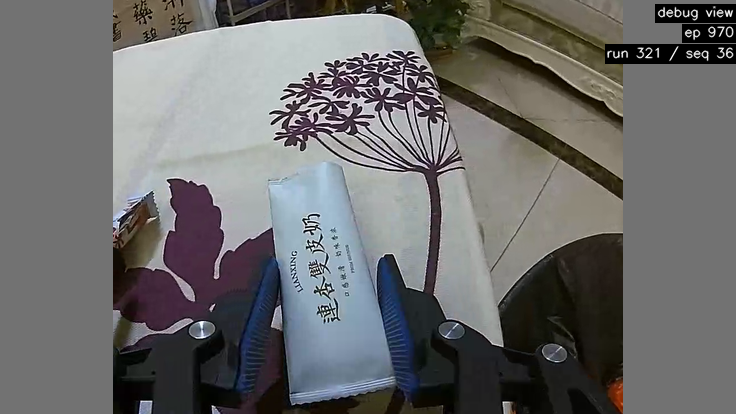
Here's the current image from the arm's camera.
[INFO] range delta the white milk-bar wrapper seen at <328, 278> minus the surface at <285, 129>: -8.0 centimetres.
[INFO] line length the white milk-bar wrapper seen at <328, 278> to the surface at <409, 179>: 7.4 centimetres.
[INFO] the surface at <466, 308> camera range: 13.0 centimetres.
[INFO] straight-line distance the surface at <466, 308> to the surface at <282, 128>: 14.0 centimetres.
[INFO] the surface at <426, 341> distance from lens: 8.1 centimetres.
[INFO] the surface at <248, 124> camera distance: 19.9 centimetres.
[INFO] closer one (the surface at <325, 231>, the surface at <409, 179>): The surface at <325, 231>.
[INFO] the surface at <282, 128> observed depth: 19.4 centimetres.
